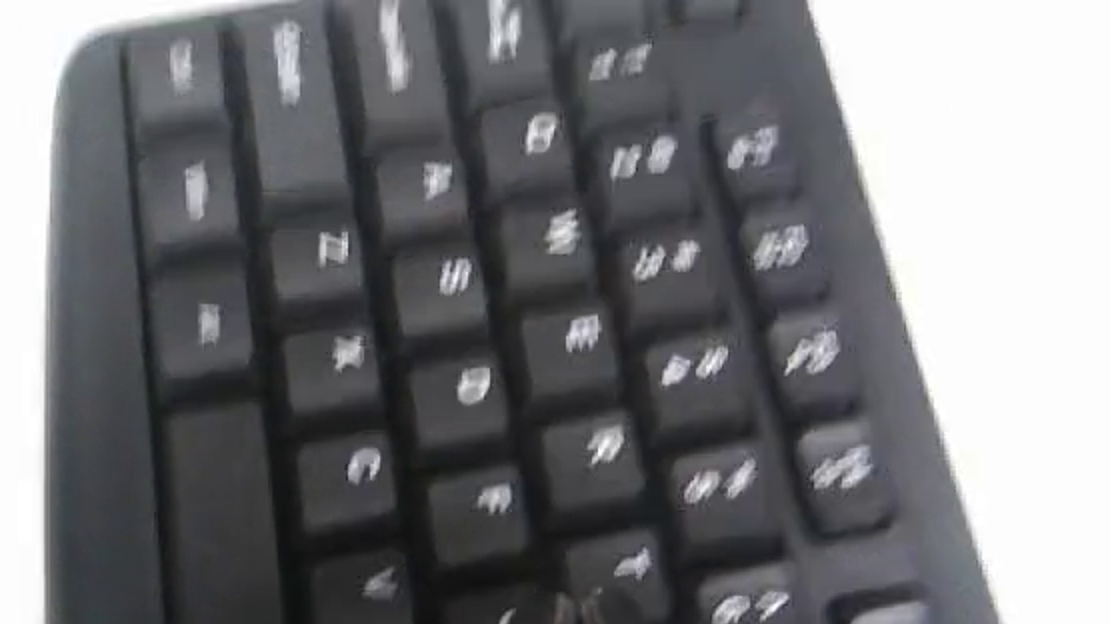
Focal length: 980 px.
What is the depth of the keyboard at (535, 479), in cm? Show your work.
Real size ≈ 14.2 cm
Edge pixels: (49, 479), (951, 479)
Size in the image = 951 − 49 = 902 px
Depth = focal length × real size / size in the image = 980 × 14.2 / 902 = 15.4 cm
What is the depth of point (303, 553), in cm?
14.9
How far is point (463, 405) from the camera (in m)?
0.153
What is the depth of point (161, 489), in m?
0.153
